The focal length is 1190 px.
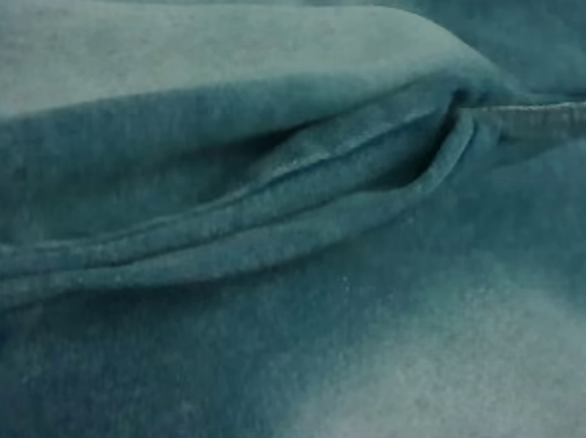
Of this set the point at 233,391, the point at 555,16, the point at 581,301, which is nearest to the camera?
the point at 233,391

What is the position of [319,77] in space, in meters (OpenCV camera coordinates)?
(0.007, -0.039, 0.327)

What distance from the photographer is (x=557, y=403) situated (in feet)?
1.031

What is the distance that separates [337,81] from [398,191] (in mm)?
37

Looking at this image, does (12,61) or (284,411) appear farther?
(12,61)

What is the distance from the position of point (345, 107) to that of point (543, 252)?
77 millimetres

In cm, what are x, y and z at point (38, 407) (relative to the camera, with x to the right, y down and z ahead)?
(-5.0, 3.7, 23.9)

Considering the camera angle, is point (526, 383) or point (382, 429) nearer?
point (382, 429)

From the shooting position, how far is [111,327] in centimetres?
25.9

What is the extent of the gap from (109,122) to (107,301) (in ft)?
0.131

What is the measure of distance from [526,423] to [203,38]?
13.7 cm

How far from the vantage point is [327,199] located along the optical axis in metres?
0.310

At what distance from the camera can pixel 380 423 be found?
0.923ft

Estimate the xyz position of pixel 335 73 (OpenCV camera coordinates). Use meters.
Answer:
(0.012, -0.041, 0.334)

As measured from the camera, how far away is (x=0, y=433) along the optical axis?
231mm

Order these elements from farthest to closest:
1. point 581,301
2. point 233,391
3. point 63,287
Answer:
point 581,301
point 233,391
point 63,287

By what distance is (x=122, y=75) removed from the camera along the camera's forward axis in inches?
12.75

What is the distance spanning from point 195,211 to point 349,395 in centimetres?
5.6

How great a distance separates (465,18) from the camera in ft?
1.363

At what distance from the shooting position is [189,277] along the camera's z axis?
26.1 cm

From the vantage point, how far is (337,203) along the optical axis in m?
0.308

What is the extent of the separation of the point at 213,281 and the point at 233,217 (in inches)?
0.63
